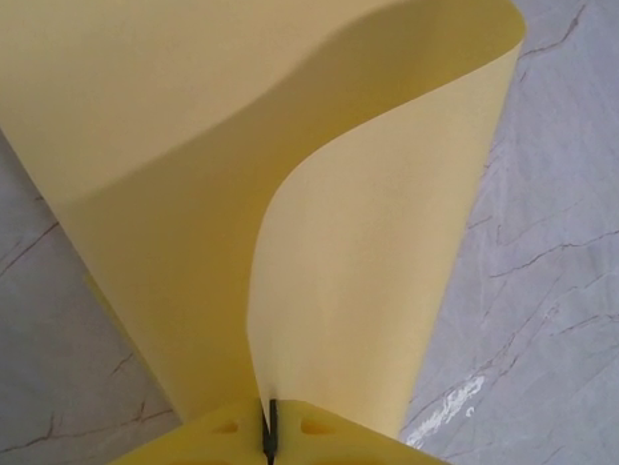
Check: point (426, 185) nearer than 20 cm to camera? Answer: Yep
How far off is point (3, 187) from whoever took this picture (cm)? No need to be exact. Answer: Roughly 8 cm
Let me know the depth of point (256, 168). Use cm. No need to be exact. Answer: Roughly 10 cm
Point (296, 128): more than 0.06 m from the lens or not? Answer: Yep
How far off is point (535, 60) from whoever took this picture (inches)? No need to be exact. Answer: Roughly 5 in
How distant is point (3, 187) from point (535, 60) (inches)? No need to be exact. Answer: Roughly 5 in
